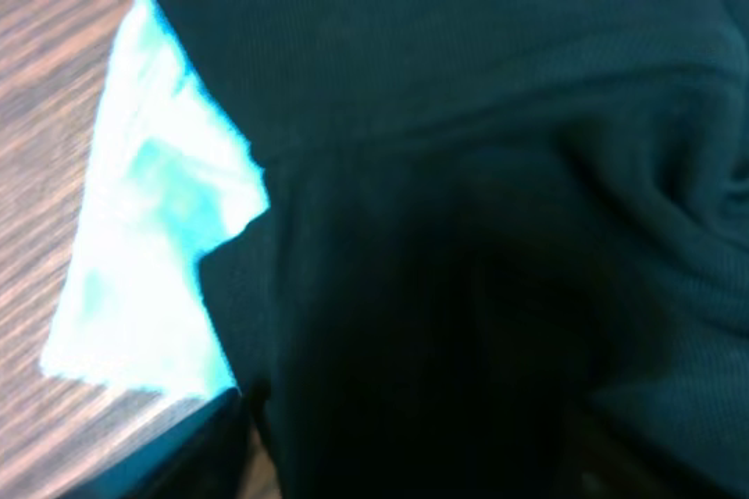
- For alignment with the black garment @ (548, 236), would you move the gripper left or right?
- Right.
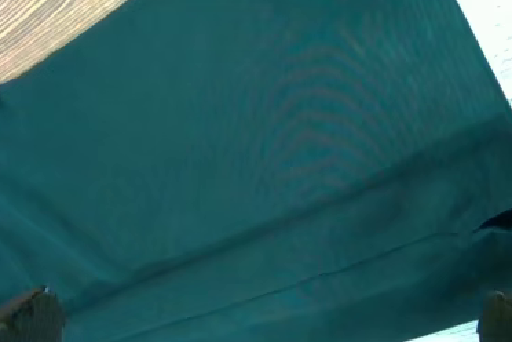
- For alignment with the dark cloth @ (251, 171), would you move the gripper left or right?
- Left.
